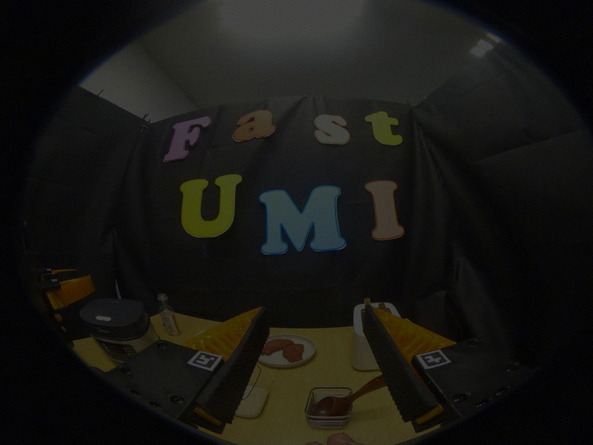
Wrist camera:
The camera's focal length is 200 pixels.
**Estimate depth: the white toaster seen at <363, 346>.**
34.8 centimetres.

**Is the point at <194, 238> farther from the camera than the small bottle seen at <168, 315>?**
Yep.

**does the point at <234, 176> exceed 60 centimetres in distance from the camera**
Yep.

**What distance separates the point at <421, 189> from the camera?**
79.8 centimetres.

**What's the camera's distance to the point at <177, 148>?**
84.9 centimetres.

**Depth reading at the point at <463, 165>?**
60.6 centimetres.

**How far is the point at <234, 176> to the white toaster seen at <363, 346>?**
83.9 centimetres.

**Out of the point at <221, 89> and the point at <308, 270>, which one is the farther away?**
The point at <221, 89>.

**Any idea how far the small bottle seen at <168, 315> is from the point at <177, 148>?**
89.1 centimetres.

